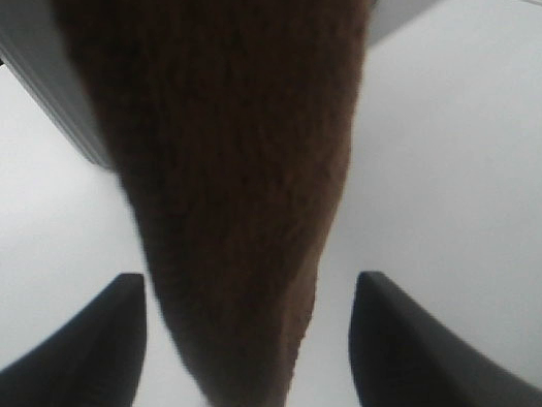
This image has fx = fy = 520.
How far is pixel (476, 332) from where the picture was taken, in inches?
Somewhere near 9.6 inches.

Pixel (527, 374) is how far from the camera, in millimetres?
Maybe 230 millimetres.

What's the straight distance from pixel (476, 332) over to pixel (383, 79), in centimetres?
My estimate is 16.8 centimetres.

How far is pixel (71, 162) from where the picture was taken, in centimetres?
Somewhere near 36.5 centimetres.

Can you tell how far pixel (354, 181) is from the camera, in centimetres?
Somewhere near 29.9 centimetres.

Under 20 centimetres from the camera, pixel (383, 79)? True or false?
False.

